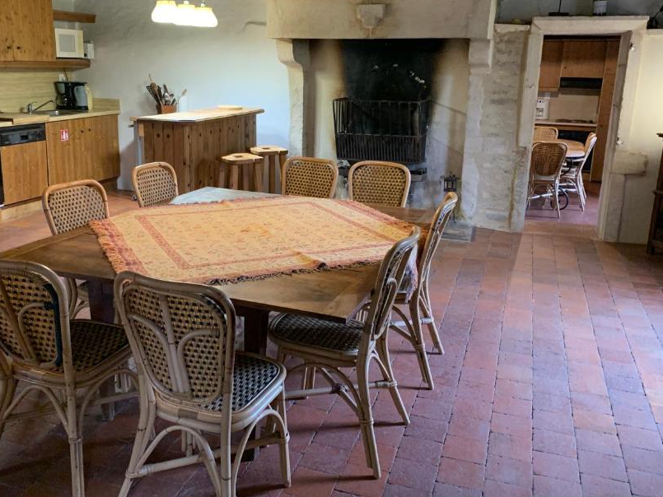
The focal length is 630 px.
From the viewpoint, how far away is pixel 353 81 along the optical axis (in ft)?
18.8

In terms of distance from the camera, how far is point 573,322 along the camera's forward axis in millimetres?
3752

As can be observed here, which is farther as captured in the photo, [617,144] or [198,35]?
[198,35]

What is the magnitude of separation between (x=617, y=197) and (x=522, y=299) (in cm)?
190

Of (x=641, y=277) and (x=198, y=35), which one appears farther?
(x=198, y=35)

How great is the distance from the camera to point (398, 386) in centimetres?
293

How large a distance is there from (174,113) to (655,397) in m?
4.23

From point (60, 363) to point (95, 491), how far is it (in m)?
0.49

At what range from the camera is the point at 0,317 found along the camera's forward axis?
6.32 feet

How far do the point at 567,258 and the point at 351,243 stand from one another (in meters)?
2.93

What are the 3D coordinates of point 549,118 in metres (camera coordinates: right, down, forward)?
(2.99, -1.78, 8.80)

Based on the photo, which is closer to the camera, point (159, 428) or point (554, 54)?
point (159, 428)

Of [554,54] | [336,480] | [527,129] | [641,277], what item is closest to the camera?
[336,480]

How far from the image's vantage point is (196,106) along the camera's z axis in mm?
6557

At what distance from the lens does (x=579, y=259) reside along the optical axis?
495 cm

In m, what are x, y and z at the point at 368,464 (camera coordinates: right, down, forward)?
(0.13, 0.78, 2.30)

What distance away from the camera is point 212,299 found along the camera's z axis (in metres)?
1.65

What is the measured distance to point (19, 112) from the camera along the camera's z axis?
6.22 m

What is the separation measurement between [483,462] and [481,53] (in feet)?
12.2

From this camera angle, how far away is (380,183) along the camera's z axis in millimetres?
3766

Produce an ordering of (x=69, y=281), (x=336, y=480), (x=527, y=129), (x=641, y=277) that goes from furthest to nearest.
(x=527, y=129) → (x=641, y=277) → (x=69, y=281) → (x=336, y=480)

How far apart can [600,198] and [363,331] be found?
4125mm

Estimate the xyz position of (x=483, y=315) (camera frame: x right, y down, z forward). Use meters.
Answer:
(0.89, 0.40, 3.80)
